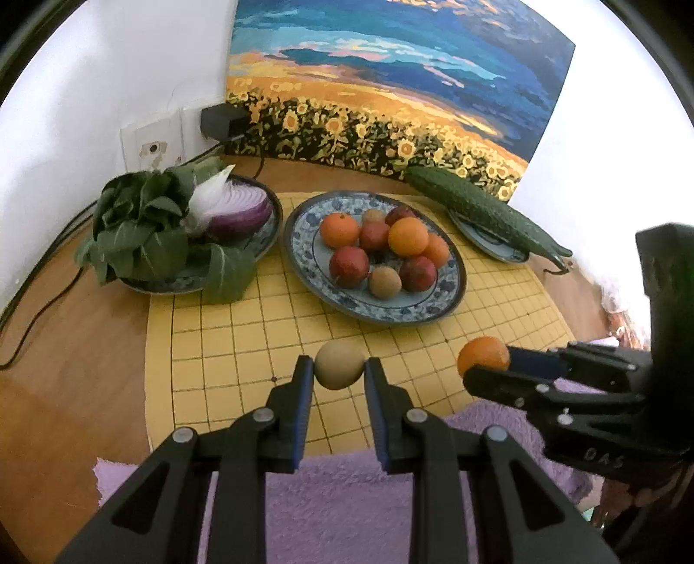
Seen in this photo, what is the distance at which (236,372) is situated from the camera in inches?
6.38

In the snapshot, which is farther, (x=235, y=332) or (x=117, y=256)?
(x=235, y=332)

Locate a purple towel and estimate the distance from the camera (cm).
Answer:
(338, 499), 11.8 cm

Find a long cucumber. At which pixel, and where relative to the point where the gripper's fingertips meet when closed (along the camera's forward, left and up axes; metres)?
(482, 208), offset (0.160, -0.190, 0.145)

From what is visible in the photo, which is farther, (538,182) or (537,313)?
(538,182)

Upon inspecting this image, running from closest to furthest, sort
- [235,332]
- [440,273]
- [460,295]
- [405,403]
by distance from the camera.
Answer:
[405,403]
[235,332]
[460,295]
[440,273]

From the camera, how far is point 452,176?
319 mm

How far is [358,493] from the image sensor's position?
12.1 centimetres

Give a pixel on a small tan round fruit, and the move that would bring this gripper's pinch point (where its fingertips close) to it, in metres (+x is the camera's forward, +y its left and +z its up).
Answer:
[339,363], offset (-0.015, -0.002, 0.004)

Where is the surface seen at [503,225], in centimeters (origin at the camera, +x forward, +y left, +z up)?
(29.3, -22.5, 9.1)

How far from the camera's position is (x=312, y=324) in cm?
19.7

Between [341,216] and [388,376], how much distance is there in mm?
140

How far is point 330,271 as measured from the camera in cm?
20.8

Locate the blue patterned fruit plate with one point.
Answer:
(304, 260)

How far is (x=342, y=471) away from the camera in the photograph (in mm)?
127

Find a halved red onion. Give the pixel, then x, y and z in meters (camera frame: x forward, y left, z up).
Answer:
(237,208), at (0.182, 0.073, 0.064)

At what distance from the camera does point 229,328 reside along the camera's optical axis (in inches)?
7.11

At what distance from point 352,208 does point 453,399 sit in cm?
21.9

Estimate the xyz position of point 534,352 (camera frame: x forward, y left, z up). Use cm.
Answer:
(13.2, -12.8, -3.7)

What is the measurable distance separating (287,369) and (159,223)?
0.132m

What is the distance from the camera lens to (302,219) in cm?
24.9

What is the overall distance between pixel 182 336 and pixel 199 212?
9.3 cm
